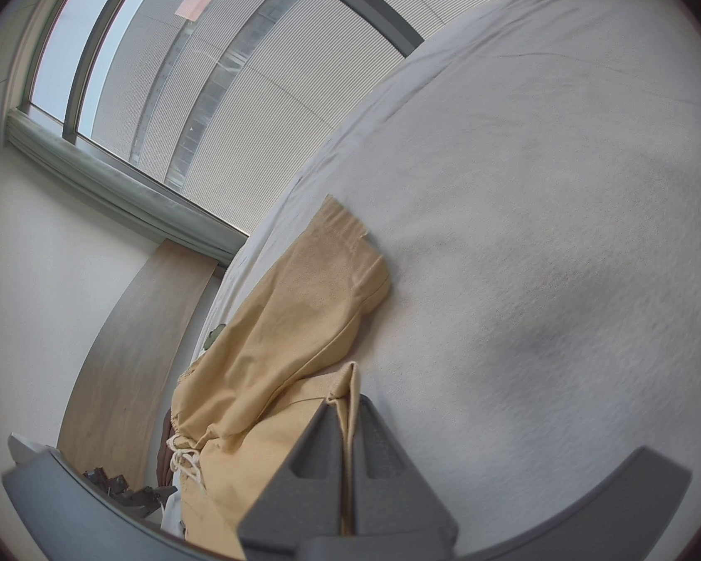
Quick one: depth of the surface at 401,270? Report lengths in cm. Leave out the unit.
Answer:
12.3
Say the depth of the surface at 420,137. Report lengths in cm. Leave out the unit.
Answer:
18.6
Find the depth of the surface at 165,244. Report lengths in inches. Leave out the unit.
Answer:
42.1
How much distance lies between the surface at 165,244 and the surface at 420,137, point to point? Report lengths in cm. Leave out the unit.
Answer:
151.4
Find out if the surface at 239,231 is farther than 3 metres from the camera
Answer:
nope
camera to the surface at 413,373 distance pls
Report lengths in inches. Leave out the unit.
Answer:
3.5
